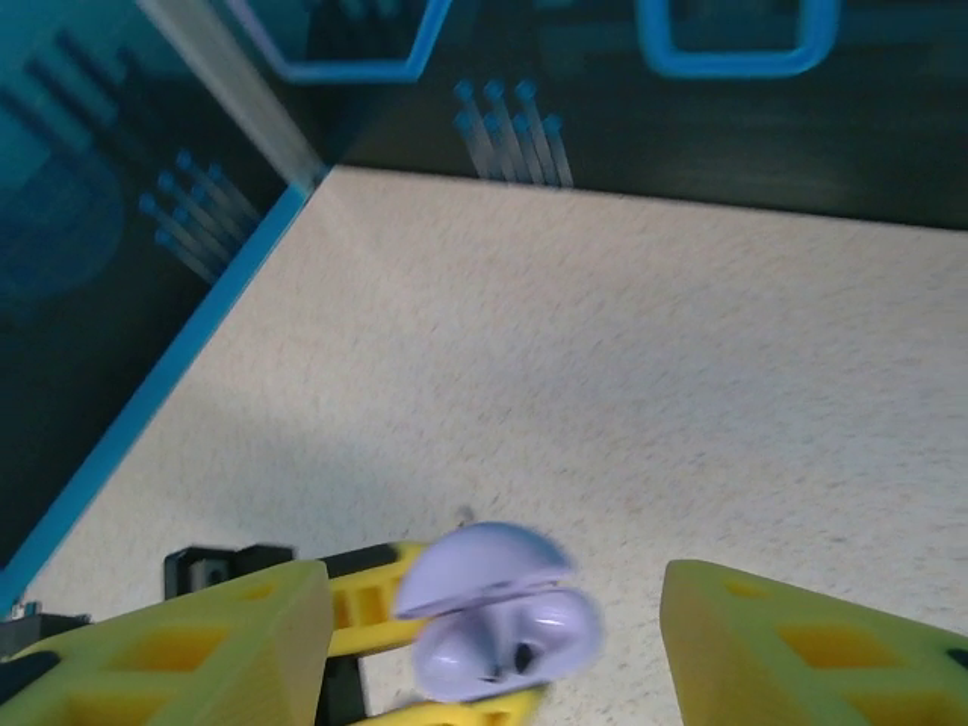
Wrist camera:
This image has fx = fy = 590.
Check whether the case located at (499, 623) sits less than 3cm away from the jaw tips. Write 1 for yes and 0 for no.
0
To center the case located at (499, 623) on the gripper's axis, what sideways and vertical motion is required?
right: 0.2cm; down: 5.2cm
